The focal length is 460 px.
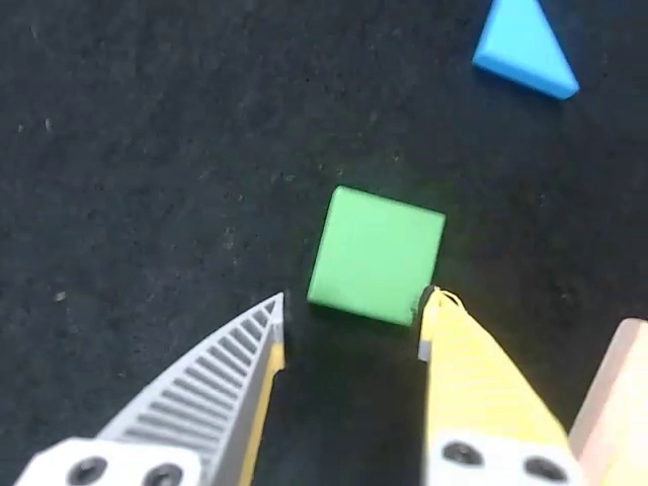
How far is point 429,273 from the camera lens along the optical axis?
0.458 ft

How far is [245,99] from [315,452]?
0.112 metres

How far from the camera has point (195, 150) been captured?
14.6cm

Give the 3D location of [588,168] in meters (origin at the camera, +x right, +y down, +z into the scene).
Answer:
(0.093, -0.024, 0.157)

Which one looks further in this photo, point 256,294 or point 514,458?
point 256,294

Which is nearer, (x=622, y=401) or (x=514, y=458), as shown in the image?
(x=514, y=458)

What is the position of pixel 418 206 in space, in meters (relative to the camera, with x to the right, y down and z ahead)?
(0.034, -0.010, 0.151)

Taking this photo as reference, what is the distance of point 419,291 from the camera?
0.139 metres

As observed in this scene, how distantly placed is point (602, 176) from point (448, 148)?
55mm

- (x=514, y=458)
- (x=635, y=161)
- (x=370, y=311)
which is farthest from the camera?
(x=635, y=161)

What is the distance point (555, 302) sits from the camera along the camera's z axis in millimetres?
152

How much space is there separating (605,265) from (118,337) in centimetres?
15.8

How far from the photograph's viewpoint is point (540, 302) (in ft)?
0.498

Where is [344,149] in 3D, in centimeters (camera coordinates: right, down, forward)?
(1.0, -2.9, 15.0)

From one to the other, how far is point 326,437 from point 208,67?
122mm

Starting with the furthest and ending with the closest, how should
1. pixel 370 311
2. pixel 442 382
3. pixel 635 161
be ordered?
pixel 635 161, pixel 370 311, pixel 442 382

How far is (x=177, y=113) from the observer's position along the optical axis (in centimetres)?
14.6

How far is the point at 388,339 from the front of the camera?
146 millimetres

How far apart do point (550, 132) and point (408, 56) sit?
5.5 cm

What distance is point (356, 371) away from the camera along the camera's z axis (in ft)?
0.473

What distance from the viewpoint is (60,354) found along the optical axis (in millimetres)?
137

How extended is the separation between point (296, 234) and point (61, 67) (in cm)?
9.0

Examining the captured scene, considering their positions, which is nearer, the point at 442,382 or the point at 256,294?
the point at 442,382
